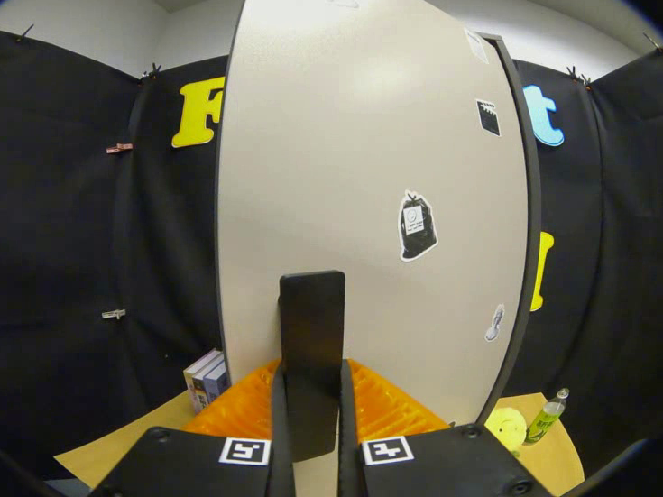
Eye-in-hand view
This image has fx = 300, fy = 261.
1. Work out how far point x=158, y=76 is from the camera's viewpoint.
around 35.4in
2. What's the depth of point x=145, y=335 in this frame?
around 36.3in
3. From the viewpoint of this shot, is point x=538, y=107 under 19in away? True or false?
false
